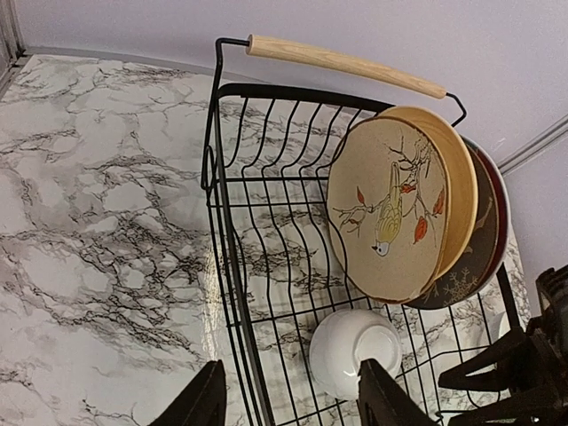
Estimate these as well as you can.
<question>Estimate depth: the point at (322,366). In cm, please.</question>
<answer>28.2 centimeters</answer>
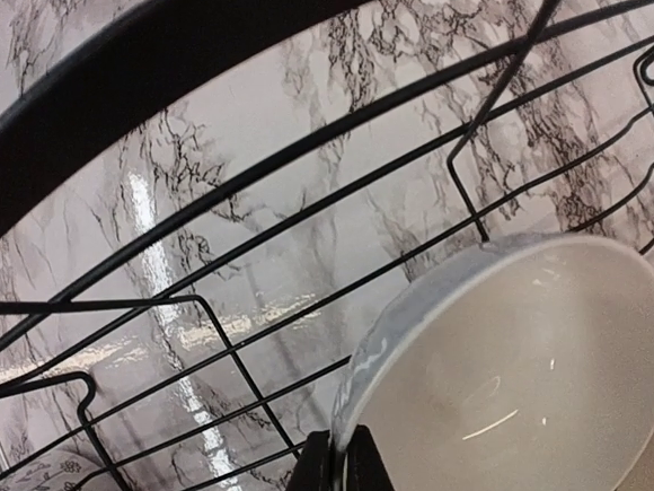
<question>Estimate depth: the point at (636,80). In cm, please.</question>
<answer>17.7 centimeters</answer>
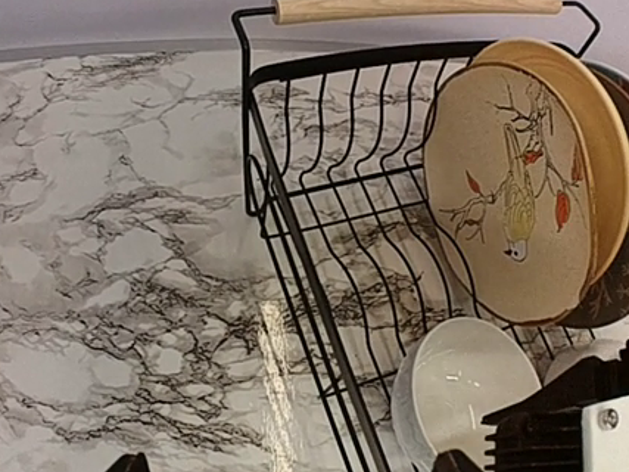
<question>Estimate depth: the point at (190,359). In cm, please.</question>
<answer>36.4 centimeters</answer>
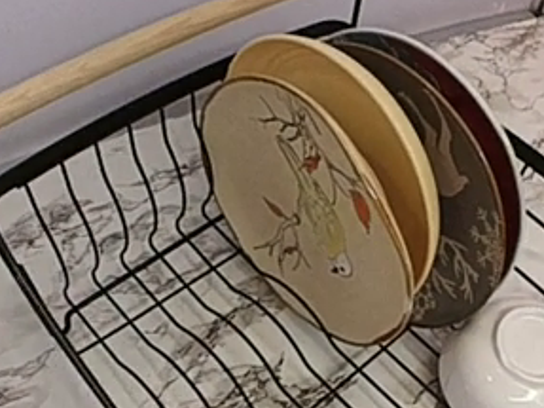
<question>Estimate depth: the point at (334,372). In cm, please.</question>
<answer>46.2 centimeters</answer>
